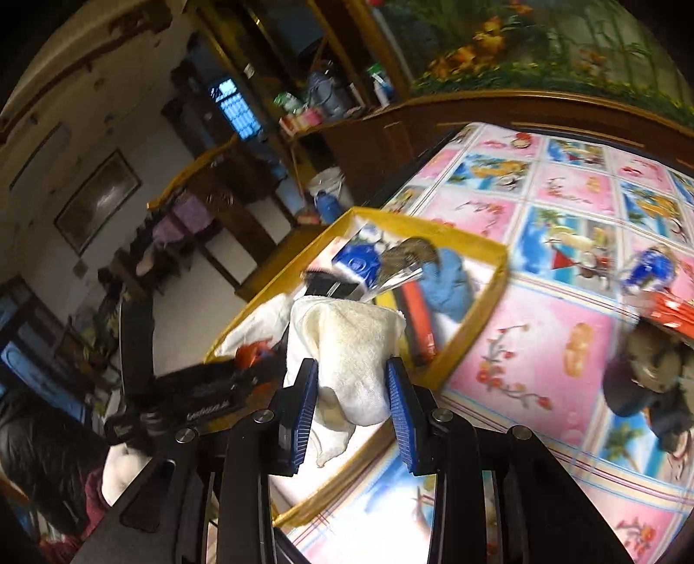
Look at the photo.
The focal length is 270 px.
The picture puts the cream terry cloth at column 347, row 352 at a depth of twelve centimetres.
From the viewpoint of this photo, pixel column 414, row 424 is seven centimetres away.
Checking pixel column 477, row 198 against pixel column 375, row 185, the farther from the camera turns out to be pixel column 375, row 185.
Pixel column 236, row 509 is at a depth of four centimetres.
In this image, the depth of pixel column 197, row 354 is roughly one hundred sixty-six centimetres.
Pixel column 562, row 373 is at a depth of sixteen centimetres.
Pixel column 434, row 330 lies at roughly twenty-two centimetres from the camera.
